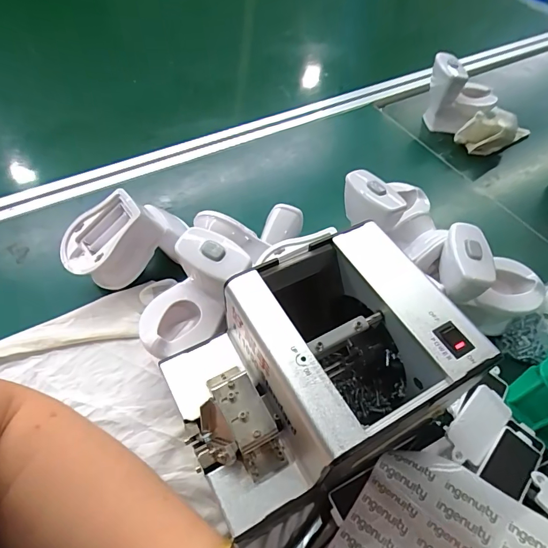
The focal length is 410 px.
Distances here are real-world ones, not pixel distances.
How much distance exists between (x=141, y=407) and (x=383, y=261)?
24.0 centimetres

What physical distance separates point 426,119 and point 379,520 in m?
0.57

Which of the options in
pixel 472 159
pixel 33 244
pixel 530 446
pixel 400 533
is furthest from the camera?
pixel 472 159

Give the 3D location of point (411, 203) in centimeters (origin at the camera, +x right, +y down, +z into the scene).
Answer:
(15.3, -7.9, 45.2)

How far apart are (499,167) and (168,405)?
115.7 centimetres

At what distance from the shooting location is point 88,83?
1081 millimetres

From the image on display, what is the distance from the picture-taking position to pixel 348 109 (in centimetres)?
64.9

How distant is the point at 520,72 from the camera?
799 millimetres

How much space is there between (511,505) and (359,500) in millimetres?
104

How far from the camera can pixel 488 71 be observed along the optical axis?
0.76 m

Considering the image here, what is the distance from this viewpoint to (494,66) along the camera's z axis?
0.75 meters

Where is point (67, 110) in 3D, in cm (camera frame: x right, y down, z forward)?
(-58.7, -46.5, 115.6)

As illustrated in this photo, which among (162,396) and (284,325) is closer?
(284,325)

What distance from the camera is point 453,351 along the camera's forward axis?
24.0 cm

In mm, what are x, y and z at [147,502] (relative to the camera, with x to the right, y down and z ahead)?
(-73, 131, 234)

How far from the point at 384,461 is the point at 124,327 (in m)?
0.26

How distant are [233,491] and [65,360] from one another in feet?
0.71

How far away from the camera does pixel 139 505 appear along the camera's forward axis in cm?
23.0

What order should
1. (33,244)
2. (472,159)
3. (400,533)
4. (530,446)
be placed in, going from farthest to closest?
(472,159) > (33,244) > (530,446) > (400,533)

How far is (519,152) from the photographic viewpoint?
3.666 feet

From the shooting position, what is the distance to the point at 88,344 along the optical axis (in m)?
0.38

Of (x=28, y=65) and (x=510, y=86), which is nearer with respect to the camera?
(x=510, y=86)

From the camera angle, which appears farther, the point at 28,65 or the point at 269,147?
the point at 28,65
